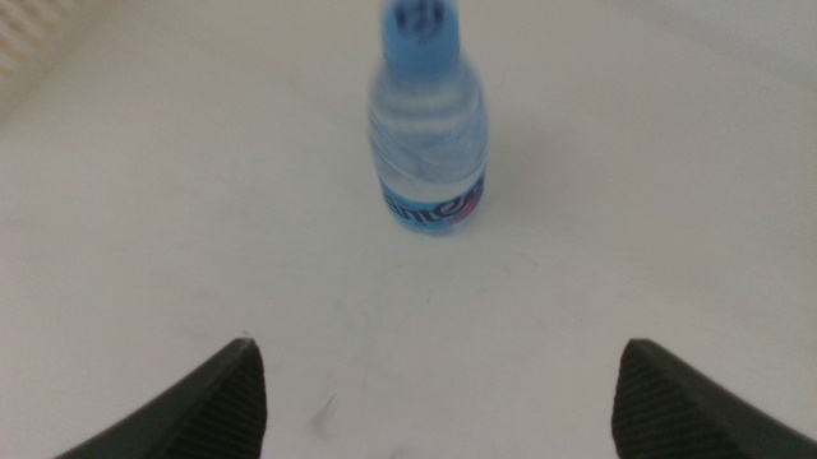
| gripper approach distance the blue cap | 5.6 inches |
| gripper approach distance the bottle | 6.3 inches |
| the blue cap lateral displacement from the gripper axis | 0.1 inches to the left |
